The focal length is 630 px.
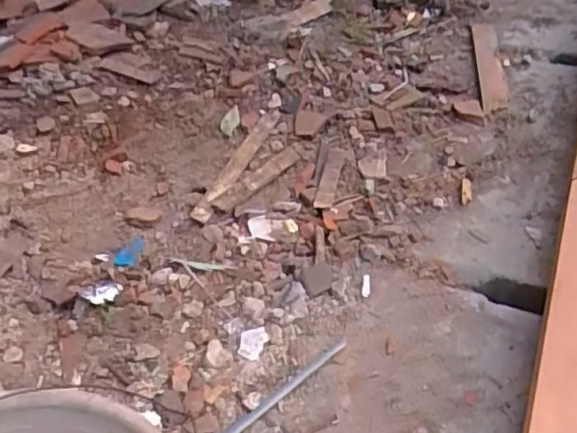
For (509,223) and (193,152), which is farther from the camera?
(193,152)

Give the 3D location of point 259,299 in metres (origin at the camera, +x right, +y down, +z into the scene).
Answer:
(-0.036, 0.102, 0.774)

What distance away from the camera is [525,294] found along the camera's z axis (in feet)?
2.593

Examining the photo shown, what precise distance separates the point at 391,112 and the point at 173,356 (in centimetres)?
58.6

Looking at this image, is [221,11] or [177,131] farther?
[221,11]

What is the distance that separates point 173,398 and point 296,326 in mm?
164

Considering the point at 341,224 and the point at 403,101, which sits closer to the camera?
the point at 341,224

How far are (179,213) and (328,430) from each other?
1.215ft

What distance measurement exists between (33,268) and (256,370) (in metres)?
0.313

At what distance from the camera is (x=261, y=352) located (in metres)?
0.726

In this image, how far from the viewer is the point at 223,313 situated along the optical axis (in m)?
0.771

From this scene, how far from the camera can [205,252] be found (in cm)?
83.6

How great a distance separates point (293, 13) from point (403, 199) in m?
0.611

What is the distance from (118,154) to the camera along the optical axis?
96.5cm

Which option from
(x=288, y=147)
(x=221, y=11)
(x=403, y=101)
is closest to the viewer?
(x=288, y=147)

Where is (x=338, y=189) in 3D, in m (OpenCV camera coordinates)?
(0.074, -0.040, 0.936)

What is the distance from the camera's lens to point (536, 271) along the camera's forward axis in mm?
809

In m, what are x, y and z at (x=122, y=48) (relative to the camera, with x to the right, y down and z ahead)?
(-0.308, -0.312, 1.175)

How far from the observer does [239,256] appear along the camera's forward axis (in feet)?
2.715

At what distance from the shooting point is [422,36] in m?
1.320

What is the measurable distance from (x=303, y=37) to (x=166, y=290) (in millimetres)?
685

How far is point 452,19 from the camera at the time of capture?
1.362m

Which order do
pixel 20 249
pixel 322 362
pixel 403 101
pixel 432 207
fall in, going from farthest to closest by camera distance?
pixel 403 101, pixel 432 207, pixel 20 249, pixel 322 362
